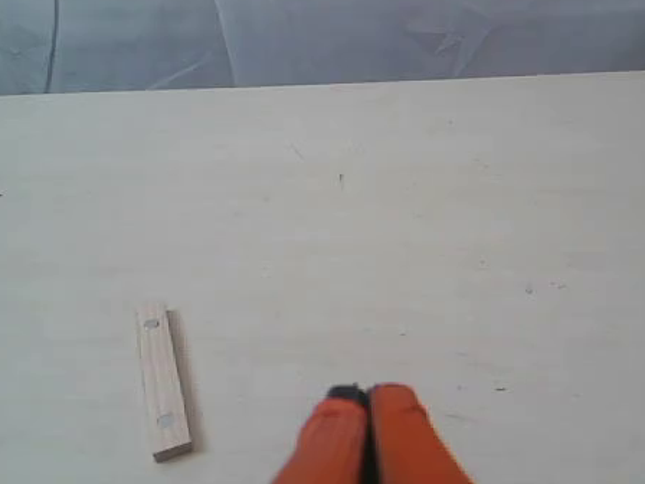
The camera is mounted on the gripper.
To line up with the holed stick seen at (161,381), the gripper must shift left.
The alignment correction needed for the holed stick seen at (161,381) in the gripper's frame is 110 mm left and 128 mm down.
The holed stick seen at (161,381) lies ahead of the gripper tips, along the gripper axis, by 233 mm.
